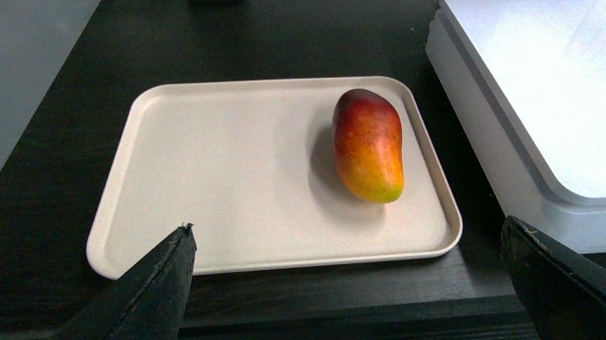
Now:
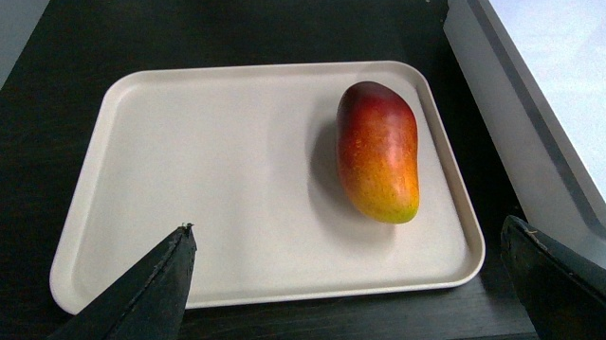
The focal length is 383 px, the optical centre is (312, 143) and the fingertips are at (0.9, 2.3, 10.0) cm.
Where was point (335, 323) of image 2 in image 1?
[332, 288]
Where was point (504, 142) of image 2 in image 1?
[478, 140]
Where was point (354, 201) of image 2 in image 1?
[347, 183]
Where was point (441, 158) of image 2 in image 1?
[424, 153]
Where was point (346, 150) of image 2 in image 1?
[340, 141]
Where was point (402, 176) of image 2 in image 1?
[388, 160]
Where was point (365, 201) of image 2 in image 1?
[357, 181]
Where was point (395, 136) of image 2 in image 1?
[382, 129]
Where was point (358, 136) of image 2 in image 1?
[351, 129]
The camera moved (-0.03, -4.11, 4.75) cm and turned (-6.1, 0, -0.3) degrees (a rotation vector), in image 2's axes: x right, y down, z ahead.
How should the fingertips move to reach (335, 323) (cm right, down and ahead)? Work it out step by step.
In image 1: (332, 288)
Lens distortion: small
Without the rotation = (332, 288) rotated by (6.1, 0, 0.3) degrees = (331, 243)
Shift in y = 243 - 323 = -80 px
Pixels from centre = 243 - 143 = 100 px
Depth = (focal length * move down - pixels from centre * move ahead) / shift = (383 * (-4.11) - 100 * 4.75) / (-80) = (-1574.13 - 475) / (-80) = -2049.13 / (-80) = 25.6 cm
Right of the camera = (x - centre x) * depth / focal length = (335 - 312) * 25.6 / 383 = 1.5 cm
Down from the camera = (y - centre y) * depth / focal length = (323 - 143) * 25.6 / 383 = 12.0 cm
Offset = (right, down, depth) - fingertips = (1.5, 12.0, 25.6) - (0.9, 2.3, 10.0) = (0.6, 9.7, 15.6) cm
Between the fingers? no
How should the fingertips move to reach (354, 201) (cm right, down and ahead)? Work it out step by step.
In image 1: (347, 183)
Lens distortion: small
Without the rotation = (347, 183) rotated by (6.1, 0, 0.3) degrees = (347, 142)
Shift in y = 142 - 201 = -59 px
Pixels from centre = 142 - 143 = -1 px
Depth = (focal length * move down - pixels from centre * move ahead) / shift = (383 * (-4.11) - (-1) * 4.75) / (-59) = (-1574.13 - (-4.75)) / (-59) = -1569.38 / (-59) = 26.6 cm
Right of the camera = (x - centre x) * depth / focal length = (354 - 312) * 26.6 / 383 = 2.9 cm
Down from the camera = (y - centre y) * depth / focal length = (201 - 143) * 26.6 / 383 = 4.0 cm
Offset = (right, down, depth) - fingertips = (2.9, 4.0, 26.6) - (0.9, 2.3, 10.0) = (2.0, 1.7, 16.6) cm
Between the fingers? no
